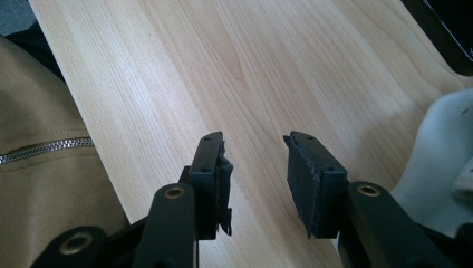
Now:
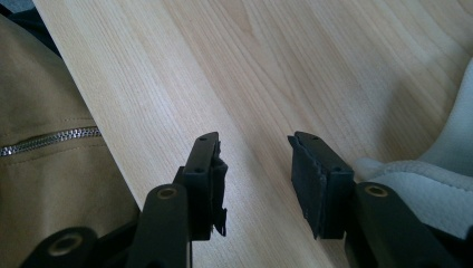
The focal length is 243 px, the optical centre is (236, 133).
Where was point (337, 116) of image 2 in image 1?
hidden
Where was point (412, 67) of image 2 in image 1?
[378, 120]
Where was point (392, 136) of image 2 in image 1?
[360, 179]
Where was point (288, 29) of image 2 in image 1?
[275, 80]
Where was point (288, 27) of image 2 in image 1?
[276, 78]
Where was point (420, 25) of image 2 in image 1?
[385, 85]
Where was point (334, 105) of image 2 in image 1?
hidden
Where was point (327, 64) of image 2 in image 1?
[308, 112]
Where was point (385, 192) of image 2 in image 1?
on the gripper
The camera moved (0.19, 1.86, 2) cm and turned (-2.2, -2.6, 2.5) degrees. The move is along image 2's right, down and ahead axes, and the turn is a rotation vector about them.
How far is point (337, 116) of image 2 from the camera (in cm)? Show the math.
In image 1: hidden, so can't triangulate
Depth ≈ 14.1 cm
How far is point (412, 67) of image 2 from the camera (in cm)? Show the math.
In image 1: (378, 120)
Lens distortion: small
With the camera's turn undone = (378, 120) rotated by (2.2, 2.6, -2.5) degrees = (393, 103)
Shift in y = 103 - 67 = 36 px
Pixels from centre = 103 - 133 = -30 px
Depth = (focal length × move down - pixels from centre × move ahead) / shift = (243 × 1.86 - (-30) × 2) / 36 = (451.98 - (-60)) / 36 = 511.98 / 36 = 14.2 cm
